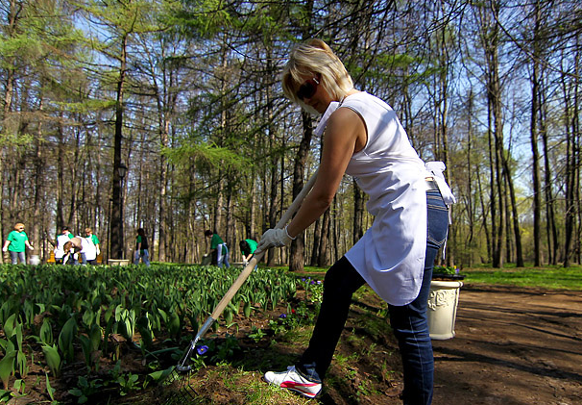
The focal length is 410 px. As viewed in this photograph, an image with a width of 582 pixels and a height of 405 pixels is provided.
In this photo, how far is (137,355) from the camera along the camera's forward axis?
2.34 m

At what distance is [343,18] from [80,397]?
10.3 feet

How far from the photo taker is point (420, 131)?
1839cm

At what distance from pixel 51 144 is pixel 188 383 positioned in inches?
959

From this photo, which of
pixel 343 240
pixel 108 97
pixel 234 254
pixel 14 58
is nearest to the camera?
pixel 14 58

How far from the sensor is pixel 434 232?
5.89 feet

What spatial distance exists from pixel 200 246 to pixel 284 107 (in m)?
37.2

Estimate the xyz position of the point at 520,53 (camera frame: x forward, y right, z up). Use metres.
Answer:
(3.89, 2.21, 1.43)

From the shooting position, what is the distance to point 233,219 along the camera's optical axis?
24640 millimetres

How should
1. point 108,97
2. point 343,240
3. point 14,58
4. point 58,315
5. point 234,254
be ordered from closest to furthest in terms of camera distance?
1. point 58,315
2. point 14,58
3. point 108,97
4. point 234,254
5. point 343,240

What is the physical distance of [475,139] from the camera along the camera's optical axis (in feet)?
80.6

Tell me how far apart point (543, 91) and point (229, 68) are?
14.2 meters

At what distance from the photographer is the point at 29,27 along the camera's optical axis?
14376 mm

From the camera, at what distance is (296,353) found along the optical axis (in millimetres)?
2466

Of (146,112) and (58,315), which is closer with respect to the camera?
(58,315)

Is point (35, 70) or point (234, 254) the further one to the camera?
point (234, 254)

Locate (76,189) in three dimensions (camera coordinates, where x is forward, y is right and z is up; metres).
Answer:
(30.34, -15.50, 0.85)

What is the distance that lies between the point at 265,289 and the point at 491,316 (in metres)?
2.73

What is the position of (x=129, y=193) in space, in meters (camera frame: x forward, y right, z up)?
(35.03, -13.57, 0.67)

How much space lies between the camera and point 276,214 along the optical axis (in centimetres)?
2021

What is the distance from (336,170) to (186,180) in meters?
17.3

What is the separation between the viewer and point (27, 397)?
174 centimetres

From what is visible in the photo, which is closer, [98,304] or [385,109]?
[385,109]
